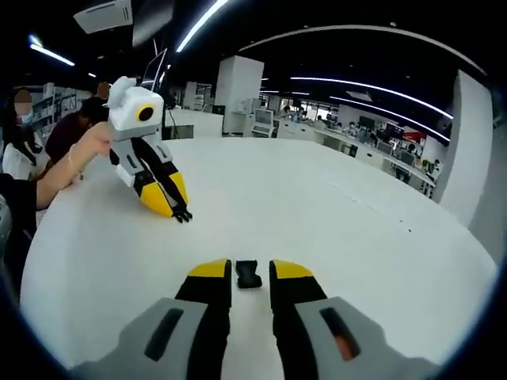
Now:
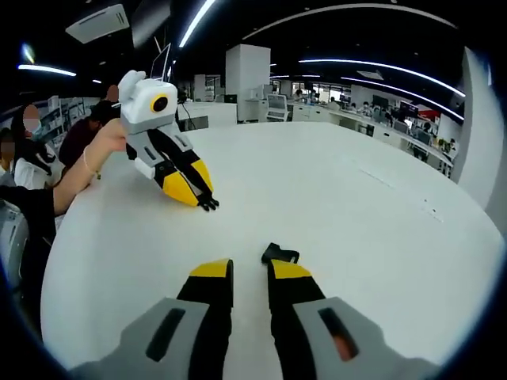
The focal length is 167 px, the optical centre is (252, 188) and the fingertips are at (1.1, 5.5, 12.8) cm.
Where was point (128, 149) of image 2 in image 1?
[112, 154]
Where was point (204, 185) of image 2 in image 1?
[180, 197]
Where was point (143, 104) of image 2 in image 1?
[130, 113]
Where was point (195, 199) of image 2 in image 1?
[170, 210]
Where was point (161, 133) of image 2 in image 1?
[144, 142]
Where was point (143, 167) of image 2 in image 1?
[124, 174]
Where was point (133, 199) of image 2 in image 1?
[113, 203]
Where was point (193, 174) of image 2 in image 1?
[170, 186]
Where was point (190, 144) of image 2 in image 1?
[170, 156]
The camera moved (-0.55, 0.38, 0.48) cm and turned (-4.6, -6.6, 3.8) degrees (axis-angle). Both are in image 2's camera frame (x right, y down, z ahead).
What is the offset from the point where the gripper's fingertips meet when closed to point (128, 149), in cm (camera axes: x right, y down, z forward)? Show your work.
Match in image 1: (112, 154)
Lens distortion: too large to triangulate
Estimated depth ≈ 18.2 cm
Right of the camera ≈ -17.5 cm
Down from the camera ≈ -5.5 cm
Offset = (right, down, depth) - fingertips = (-17.5, -5.5, 18.2) - (1.1, 5.5, 12.8) = (-18.6, -11.0, 5.4) cm
Would the fingertips close on that exact spot? no
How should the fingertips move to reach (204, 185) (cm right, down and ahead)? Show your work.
Match in image 1: (180, 197)
Lens distortion: small
With the camera's turn undone = (180, 197) rotated by (4.6, 6.6, -3.8) degrees = (202, 187)
Disparity in x = 202 - 204 = -2 px, too small to triangulate
Estimated depth ≈ 21.8 cm
Right of the camera ≈ -6.5 cm
Down from the camera ≈ -0.4 cm
Offset = (right, down, depth) - fingertips = (-6.5, -0.4, 21.8) - (1.1, 5.5, 12.8) = (-7.6, -5.9, 9.0) cm
Would the fingertips close on that exact spot? no
